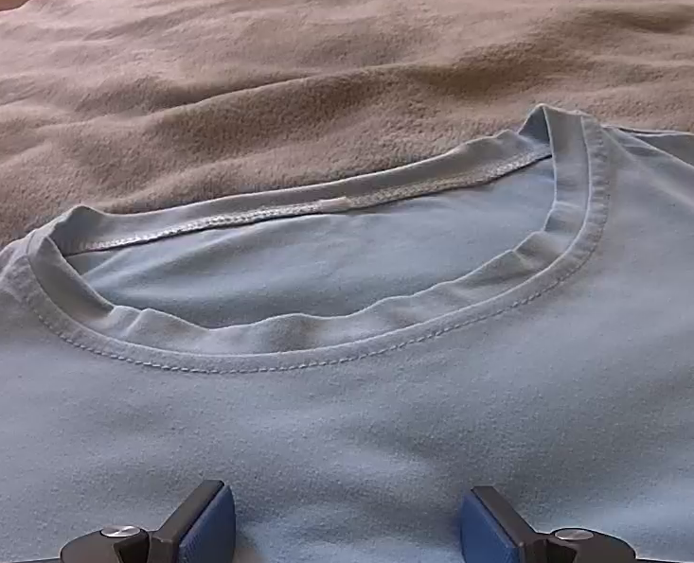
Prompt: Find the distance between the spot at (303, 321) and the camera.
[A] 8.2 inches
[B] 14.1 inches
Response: [A]

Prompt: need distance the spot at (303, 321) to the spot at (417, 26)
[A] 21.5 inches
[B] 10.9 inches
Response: [B]

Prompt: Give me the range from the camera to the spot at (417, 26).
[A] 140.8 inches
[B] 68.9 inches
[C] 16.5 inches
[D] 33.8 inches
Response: [C]

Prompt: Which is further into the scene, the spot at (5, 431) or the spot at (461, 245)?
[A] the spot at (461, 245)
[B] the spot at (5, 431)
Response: [A]

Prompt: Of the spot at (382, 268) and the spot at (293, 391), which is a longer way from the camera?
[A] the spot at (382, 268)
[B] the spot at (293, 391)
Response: [A]

